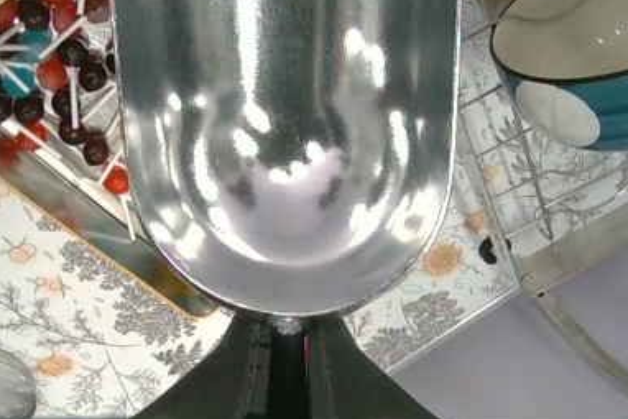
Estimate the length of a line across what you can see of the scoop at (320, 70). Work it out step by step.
True size ≈ 5.8 cm
Edge pixels: (119, 70), (456, 70)
Size in the image = 456 - 119 = 337 px
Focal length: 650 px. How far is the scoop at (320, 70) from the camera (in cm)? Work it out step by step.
Distance = focal length * true size / size in the image = 650 * 5.8 / 337 = 11.2 cm
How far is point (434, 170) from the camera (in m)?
0.116
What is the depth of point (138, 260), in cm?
35.5
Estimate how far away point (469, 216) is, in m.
0.453
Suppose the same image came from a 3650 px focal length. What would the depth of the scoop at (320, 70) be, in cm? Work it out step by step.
Distance = focal length * true size / size in the image = 3650 * 5.8 / 337 = 62.8 cm
